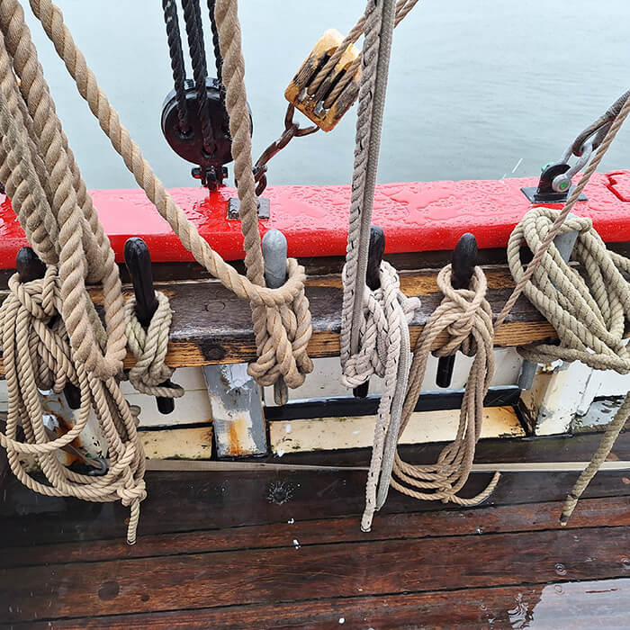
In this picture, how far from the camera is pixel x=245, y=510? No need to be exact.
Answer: 7 ft.
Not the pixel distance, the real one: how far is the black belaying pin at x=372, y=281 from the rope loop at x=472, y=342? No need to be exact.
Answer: 1 ft.
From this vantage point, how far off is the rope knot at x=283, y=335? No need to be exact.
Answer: 6 ft.
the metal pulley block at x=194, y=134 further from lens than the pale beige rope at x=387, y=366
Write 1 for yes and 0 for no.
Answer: 1
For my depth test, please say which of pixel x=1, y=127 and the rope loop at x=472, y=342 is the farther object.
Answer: The rope loop at x=472, y=342.
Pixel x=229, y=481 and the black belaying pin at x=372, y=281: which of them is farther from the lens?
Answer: Pixel x=229, y=481.
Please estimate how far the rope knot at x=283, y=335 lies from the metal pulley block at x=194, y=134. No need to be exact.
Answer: 2 ft.
